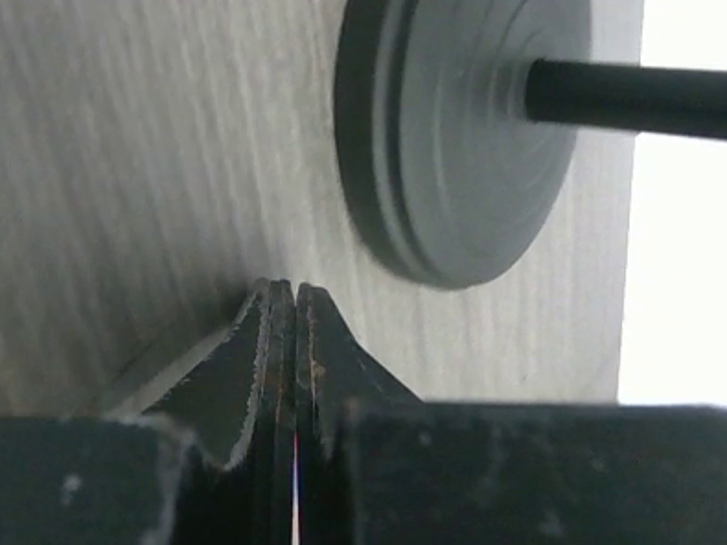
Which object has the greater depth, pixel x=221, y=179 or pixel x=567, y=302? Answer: pixel x=567, y=302
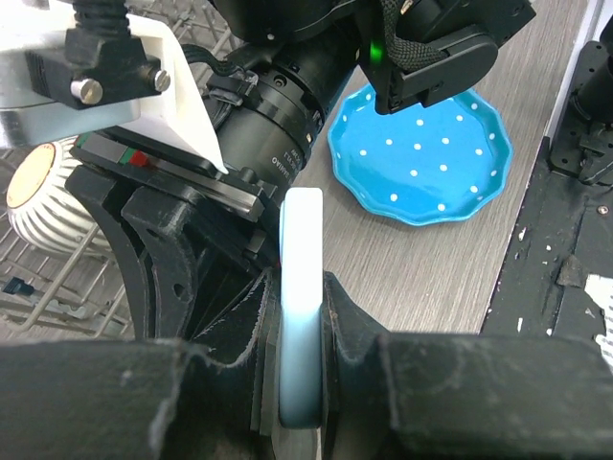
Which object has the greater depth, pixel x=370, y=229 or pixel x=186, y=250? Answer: pixel x=370, y=229
